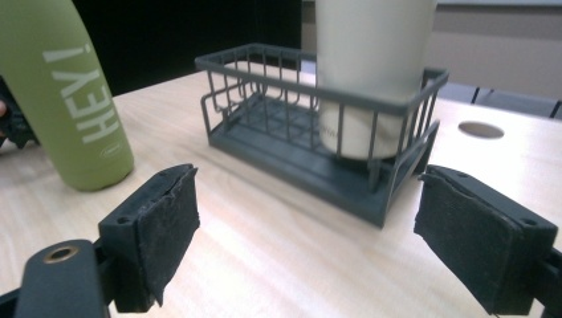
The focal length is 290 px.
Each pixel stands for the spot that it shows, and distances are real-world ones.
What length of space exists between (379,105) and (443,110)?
293mm

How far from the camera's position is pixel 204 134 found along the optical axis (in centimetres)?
38.8

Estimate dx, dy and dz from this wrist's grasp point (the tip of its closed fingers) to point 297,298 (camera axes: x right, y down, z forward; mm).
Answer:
(2, 83, 72)

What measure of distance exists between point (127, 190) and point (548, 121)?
0.52 m

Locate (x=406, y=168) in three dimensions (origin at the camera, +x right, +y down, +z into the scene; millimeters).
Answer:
(106, 9, 243)

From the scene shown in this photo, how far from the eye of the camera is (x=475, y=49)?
4.336 ft

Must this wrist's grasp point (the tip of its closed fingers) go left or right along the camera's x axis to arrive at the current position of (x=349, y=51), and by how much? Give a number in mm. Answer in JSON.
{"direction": "right", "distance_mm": 37}

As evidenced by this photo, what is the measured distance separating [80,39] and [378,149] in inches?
10.17

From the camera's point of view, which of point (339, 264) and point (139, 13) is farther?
point (139, 13)

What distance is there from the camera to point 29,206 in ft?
0.90

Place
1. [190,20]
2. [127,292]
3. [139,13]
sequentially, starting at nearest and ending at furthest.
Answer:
[127,292] < [139,13] < [190,20]

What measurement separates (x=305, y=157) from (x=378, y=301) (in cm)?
14.7

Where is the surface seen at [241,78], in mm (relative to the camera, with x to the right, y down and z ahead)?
(-36, -74, 268)

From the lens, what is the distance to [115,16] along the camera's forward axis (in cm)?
76.4

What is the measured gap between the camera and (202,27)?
0.94 meters

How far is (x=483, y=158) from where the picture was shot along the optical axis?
1.012 ft

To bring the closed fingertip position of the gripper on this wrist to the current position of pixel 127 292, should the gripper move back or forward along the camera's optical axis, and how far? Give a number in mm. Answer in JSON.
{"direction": "back", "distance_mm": 48}

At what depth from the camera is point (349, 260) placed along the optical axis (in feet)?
0.68

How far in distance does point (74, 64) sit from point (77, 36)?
0.02 m

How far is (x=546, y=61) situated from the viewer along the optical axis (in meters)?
1.20

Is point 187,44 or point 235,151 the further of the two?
point 187,44

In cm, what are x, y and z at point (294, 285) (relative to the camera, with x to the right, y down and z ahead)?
(1.0, 8.5, 19.2)

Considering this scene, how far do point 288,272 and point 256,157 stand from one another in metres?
0.14

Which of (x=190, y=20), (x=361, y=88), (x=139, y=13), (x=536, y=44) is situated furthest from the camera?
(x=536, y=44)

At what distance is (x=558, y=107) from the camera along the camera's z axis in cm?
175.1

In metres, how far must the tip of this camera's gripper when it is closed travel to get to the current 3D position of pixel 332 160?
0.17
